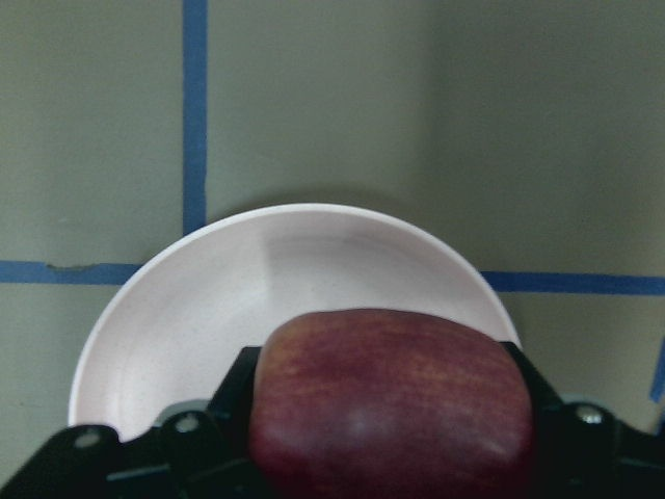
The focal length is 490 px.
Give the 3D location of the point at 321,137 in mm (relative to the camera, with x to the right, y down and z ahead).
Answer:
(-8, -48, 213)

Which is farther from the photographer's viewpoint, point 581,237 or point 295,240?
point 581,237

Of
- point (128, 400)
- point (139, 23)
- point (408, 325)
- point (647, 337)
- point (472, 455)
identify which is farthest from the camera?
point (647, 337)

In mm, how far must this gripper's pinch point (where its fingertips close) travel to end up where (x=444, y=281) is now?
67

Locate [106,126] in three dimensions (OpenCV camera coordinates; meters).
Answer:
(-0.098, -0.051, 0.204)

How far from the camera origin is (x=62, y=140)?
20.3 cm

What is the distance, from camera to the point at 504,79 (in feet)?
0.703

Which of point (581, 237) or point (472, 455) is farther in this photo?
point (581, 237)

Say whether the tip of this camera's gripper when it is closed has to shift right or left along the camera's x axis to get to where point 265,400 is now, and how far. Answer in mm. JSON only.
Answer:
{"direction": "left", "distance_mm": 29}

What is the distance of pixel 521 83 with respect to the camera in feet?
0.707

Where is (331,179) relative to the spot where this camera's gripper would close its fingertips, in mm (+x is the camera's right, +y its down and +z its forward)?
(-15, -69, 58)

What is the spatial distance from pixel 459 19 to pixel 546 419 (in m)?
0.169

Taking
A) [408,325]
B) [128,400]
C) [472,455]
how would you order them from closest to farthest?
[472,455] → [408,325] → [128,400]

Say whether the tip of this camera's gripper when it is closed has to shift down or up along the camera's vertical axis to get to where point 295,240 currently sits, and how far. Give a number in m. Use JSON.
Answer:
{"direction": "up", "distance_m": 0.042}

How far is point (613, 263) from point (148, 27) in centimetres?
23.7

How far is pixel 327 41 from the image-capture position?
20.4cm

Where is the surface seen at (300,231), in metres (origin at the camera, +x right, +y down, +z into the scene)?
(-0.017, -0.007, 0.206)

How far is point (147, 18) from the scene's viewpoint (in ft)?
0.644

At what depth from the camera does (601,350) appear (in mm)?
248

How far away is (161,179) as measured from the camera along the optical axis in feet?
0.690

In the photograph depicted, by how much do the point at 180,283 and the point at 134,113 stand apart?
74 mm

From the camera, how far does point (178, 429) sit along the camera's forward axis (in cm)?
10.1

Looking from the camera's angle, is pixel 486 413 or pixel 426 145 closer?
pixel 486 413

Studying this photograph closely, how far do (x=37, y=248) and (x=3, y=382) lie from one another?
0.218ft

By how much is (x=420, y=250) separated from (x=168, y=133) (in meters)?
0.117

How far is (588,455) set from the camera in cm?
9.7

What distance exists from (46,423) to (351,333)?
187 mm
